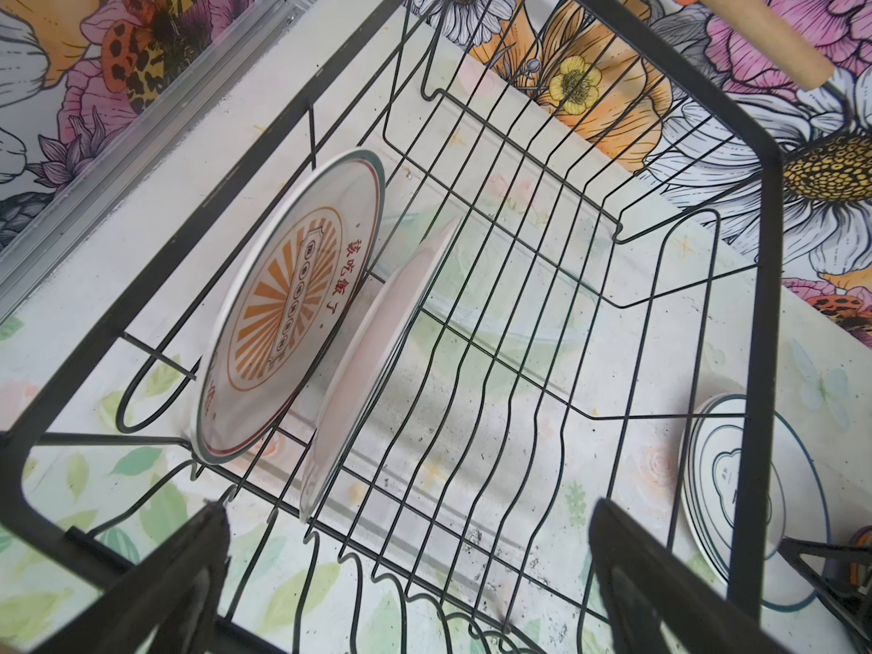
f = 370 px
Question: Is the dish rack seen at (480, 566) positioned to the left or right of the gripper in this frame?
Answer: right

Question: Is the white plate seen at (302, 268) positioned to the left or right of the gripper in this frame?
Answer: left

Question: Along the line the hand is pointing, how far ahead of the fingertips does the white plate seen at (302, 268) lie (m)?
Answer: 0.140 meters

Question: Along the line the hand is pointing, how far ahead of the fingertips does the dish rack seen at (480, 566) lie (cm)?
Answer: 11.4 centimeters

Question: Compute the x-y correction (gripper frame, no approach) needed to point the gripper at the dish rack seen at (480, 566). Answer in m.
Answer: right: 0.057 meters, down: 0.208 meters

